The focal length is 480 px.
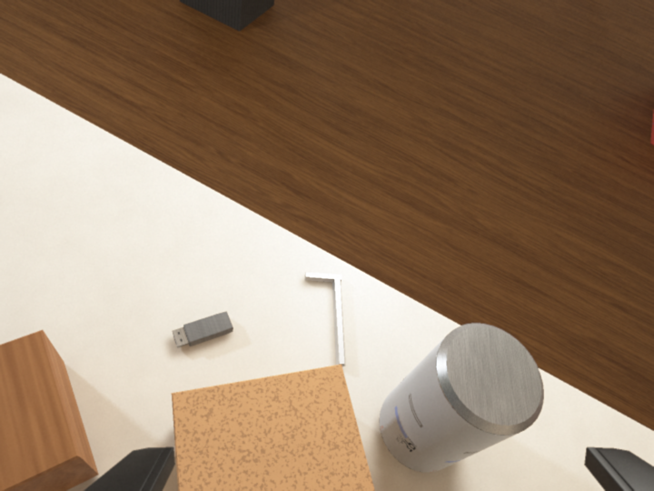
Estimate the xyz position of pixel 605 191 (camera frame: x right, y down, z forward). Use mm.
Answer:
(1025, -199, 1769)

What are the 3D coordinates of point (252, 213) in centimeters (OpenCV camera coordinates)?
(-7.1, -3.1, 45.7)

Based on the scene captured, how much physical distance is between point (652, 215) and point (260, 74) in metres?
1.516

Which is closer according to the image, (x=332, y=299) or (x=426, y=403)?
(x=426, y=403)

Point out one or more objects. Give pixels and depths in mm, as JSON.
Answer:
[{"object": "hex key", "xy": [336, 311], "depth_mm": 409}, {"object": "block", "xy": [40, 420], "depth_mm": 272}, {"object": "box", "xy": [271, 435], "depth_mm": 284}, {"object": "can", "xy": [461, 399], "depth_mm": 262}, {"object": "plug", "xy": [203, 330], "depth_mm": 373}]

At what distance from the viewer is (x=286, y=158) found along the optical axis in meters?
1.536

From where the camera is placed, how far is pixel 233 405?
0.289 m

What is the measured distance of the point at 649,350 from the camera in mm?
1398

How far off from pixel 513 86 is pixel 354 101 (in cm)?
75.5

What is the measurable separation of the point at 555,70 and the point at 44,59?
206.4 cm

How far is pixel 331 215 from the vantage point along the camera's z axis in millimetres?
1441

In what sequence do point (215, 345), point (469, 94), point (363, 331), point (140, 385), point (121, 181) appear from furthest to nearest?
point (469, 94) > point (121, 181) > point (363, 331) > point (215, 345) > point (140, 385)

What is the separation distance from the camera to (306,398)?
0.300 metres

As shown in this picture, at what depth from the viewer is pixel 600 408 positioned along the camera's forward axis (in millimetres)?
415

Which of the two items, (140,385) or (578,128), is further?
(578,128)

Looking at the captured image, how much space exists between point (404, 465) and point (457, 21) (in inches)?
91.53

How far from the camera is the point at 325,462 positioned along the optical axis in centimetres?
28.1

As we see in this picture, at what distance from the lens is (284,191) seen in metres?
1.458
